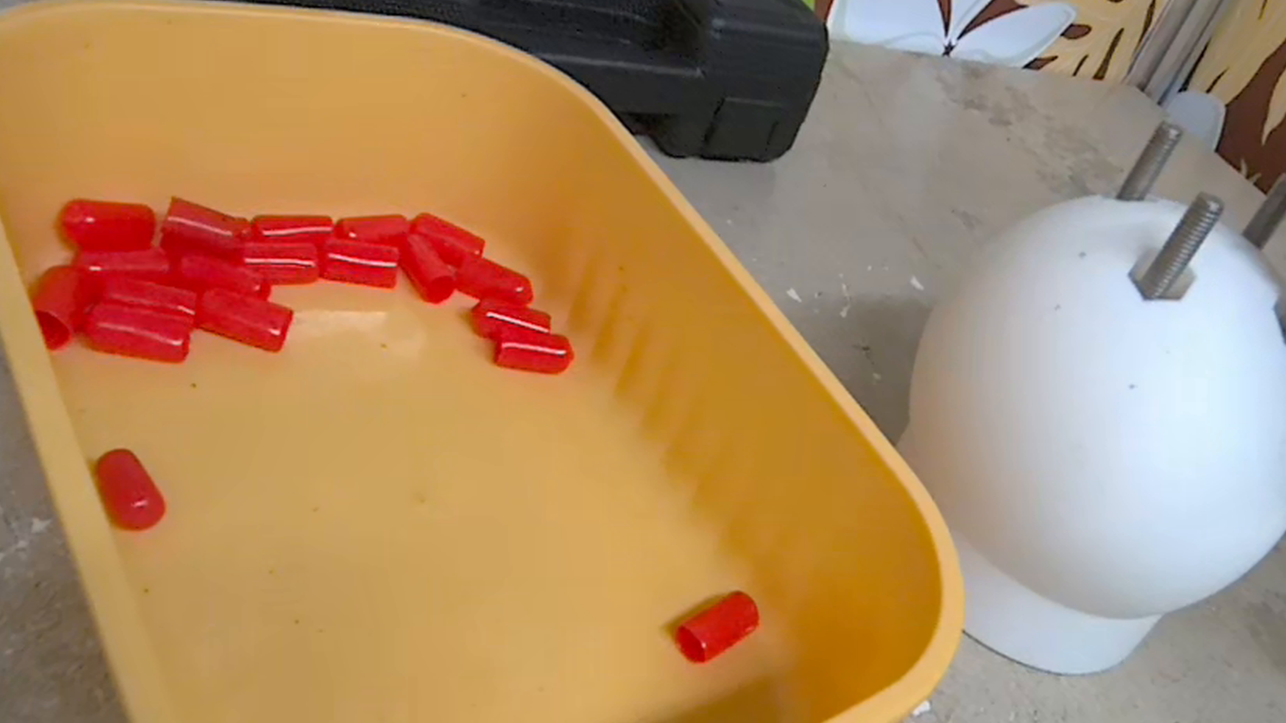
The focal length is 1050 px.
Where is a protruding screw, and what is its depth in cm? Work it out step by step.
Location: (1166, 273)
Endpoints: (1145, 298), (1221, 205)
Size in the image = sqrt((1221 - 1145)**2 + (298 - 205)**2) = 120 px
Actual size ~ 3.1 cm
Depth = focal length * actual size / size in the image = 1050 * 3.1 / 120 = 27.1 cm
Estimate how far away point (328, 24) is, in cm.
29.4
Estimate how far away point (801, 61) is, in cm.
44.8
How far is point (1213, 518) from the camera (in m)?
0.262
